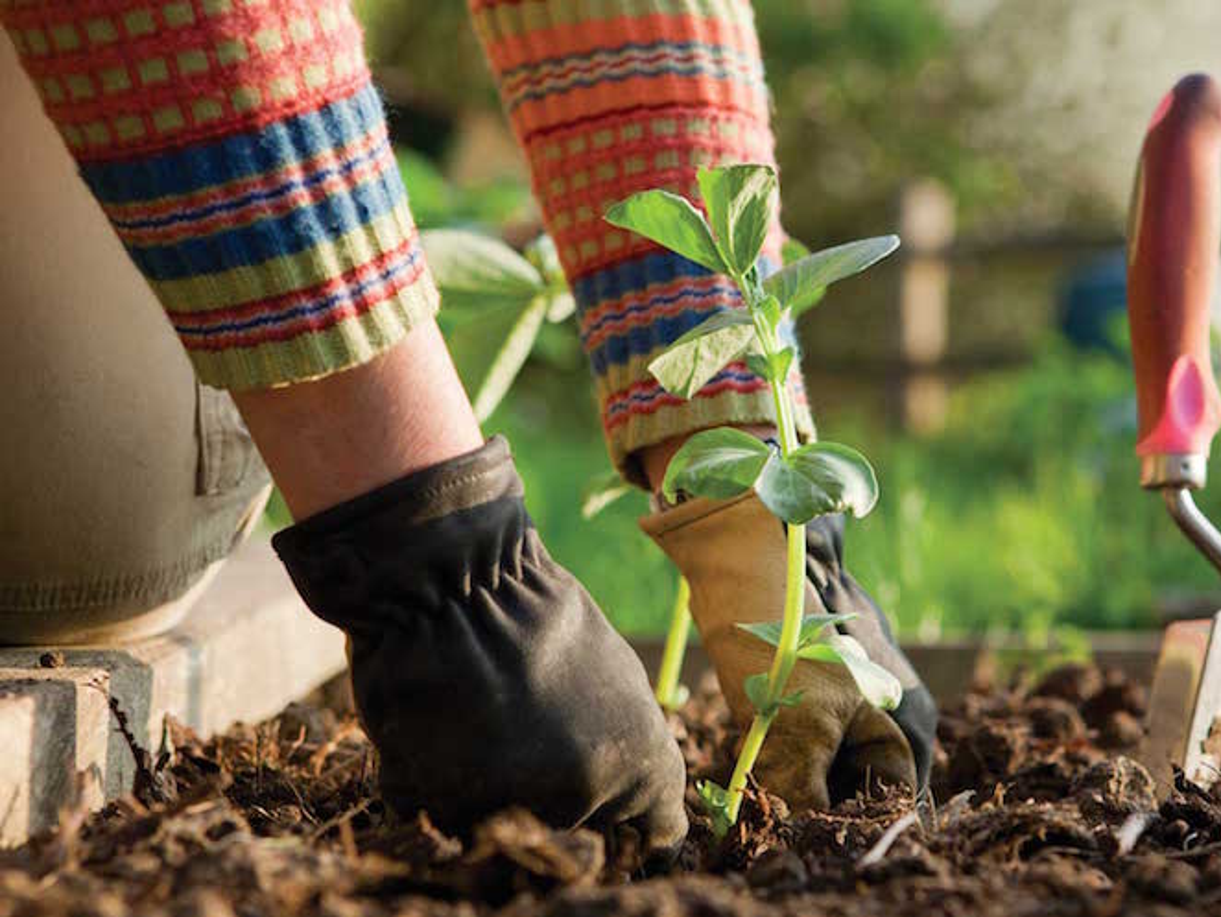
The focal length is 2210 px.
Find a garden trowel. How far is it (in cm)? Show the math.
Position in the image: (1186, 419)
Endpoints: (1175, 87), (1203, 785)
Size in pixels = √((1203 - 1175)² + (785 - 87)²) = 699 px
Actual size ≈ 23.0 cm
Distance = focal length · actual size / size in pixels = 2210 · 23.0 / 699 = 72.7 cm
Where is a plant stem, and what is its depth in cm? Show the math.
Position in the image: (792, 589)
Endpoints: (733, 821), (747, 290)
Size in pixels = √((747 - 733)² + (821 - 290)²) = 531 px
Actual size ≈ 15.6 cm
Distance = focal length · actual size / size in pixels = 2210 · 15.6 / 531 = 64.9 cm
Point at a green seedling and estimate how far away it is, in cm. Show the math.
Position in the image: (746, 452)
Endpoints: (729, 170), (729, 829)
Size in pixels = 829 - 170 = 659 px
Actual size ≈ 18.8 cm
Distance = focal length · actual size / size in pixels = 2210 · 18.8 / 659 = 63.0 cm
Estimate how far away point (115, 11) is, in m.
0.586
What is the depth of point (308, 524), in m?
0.608
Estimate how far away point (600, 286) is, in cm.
74.1
